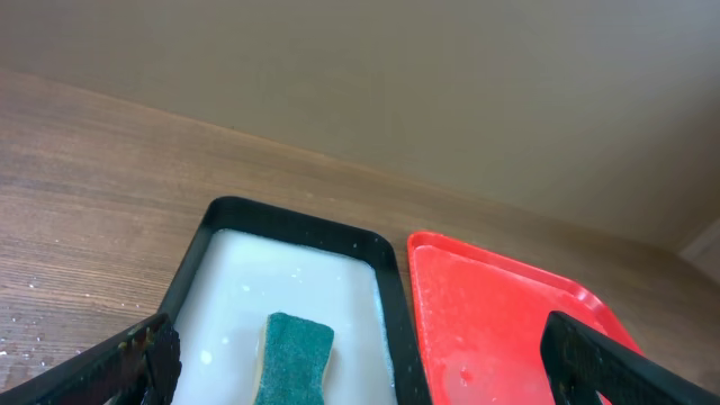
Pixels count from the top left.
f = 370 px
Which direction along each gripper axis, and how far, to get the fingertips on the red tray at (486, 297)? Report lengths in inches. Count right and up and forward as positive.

[+5.8, -8.5, +10.5]

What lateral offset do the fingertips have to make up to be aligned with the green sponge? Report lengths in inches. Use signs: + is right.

-1.8

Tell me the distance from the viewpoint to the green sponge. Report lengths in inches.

10.2

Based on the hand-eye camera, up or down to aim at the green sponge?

down

